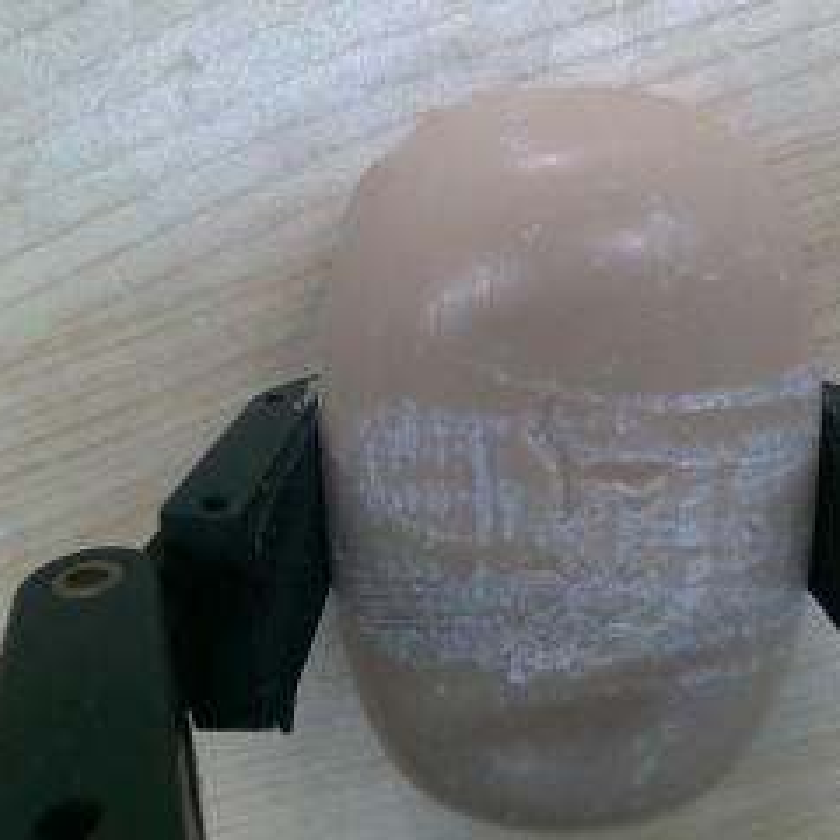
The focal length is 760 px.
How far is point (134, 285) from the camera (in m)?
0.099
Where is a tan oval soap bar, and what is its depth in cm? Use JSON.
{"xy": [572, 386], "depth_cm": 7.4}
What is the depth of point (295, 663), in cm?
7.9
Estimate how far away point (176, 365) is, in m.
0.101
